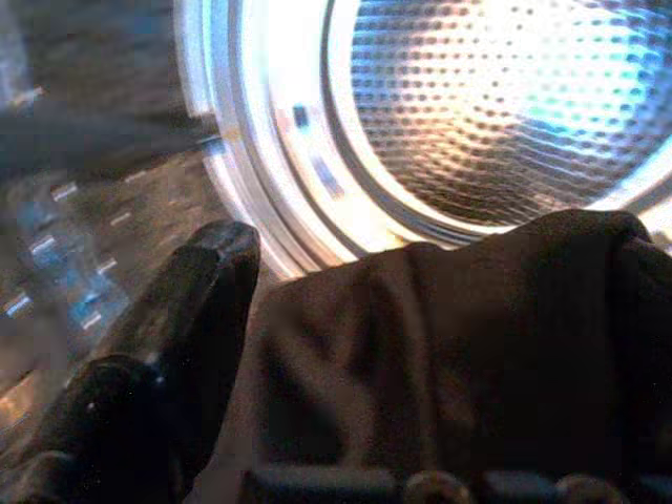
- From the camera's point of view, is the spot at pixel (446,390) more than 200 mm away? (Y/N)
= N
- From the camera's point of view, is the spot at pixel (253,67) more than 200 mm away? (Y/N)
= Y
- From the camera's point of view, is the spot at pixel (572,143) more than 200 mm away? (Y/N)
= Y
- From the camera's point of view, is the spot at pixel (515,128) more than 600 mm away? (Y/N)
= N
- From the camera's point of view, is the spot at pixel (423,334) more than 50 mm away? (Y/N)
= Y
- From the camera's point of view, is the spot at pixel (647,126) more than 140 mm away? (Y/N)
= Y
